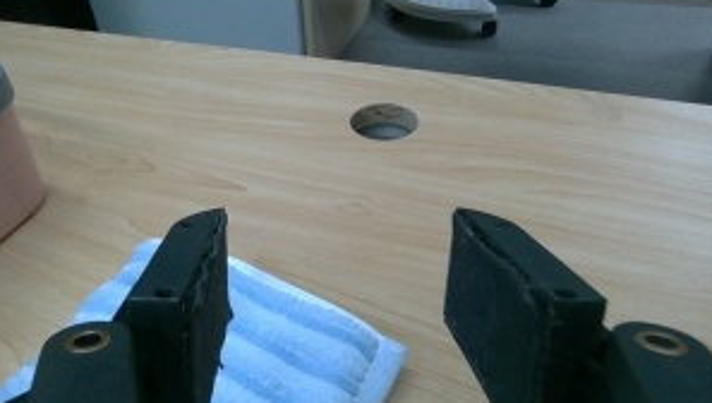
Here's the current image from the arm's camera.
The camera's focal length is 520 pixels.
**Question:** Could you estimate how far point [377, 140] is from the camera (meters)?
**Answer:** That's 0.37 meters.

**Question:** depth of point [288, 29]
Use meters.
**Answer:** It's about 1.47 meters away.

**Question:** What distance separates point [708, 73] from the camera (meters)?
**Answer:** I'd estimate 1.60 meters.

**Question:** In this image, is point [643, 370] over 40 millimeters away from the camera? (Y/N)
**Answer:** Y

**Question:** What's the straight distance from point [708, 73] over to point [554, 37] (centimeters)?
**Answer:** It's about 43 centimeters.

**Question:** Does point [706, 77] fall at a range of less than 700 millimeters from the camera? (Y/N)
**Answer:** N

